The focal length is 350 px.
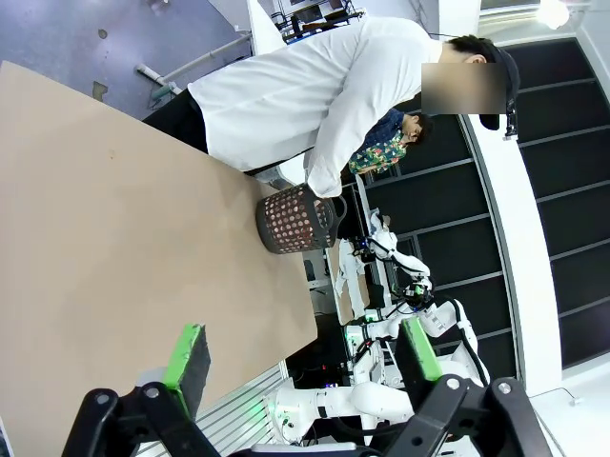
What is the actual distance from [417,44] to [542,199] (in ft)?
10.524

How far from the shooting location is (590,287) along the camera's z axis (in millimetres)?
2847

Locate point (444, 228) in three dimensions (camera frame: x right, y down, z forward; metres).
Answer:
(1.522, -0.053, 3.521)

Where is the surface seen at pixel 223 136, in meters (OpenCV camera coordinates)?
(-0.226, -0.276, 0.936)

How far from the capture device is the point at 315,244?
106.2 cm

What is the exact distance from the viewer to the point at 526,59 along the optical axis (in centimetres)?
312.5

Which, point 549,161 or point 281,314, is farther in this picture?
point 549,161

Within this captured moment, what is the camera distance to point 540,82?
121.09 inches

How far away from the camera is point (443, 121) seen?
3523mm

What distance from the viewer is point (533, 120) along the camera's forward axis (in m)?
3.125

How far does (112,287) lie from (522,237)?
147.04 inches

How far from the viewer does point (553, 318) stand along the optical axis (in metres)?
2.978

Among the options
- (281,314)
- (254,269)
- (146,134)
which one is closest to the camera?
(146,134)

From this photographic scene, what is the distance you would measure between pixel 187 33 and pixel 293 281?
8.491 feet

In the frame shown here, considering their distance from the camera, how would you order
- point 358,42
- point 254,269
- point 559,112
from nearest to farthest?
point 358,42, point 254,269, point 559,112

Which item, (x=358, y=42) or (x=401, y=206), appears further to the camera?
(x=401, y=206)

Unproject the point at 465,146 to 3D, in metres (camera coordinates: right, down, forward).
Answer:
(1.789, -0.969, 3.447)

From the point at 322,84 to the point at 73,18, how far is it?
1646 millimetres

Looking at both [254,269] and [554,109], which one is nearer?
[254,269]

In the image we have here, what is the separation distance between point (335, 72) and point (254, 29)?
1055 mm

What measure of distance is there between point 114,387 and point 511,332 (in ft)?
12.780

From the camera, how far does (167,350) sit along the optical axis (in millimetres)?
572

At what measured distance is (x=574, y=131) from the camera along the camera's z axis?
9.662ft
